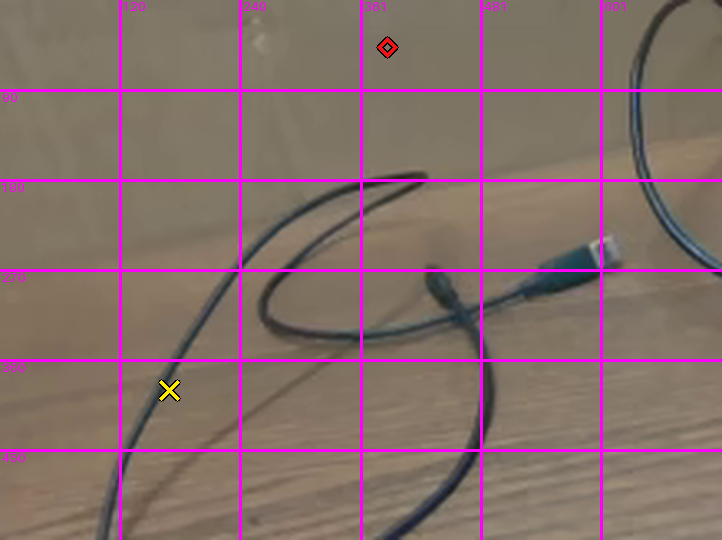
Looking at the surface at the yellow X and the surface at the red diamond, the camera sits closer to the surface at the yellow X.
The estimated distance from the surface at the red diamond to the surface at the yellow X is 9.1 in.
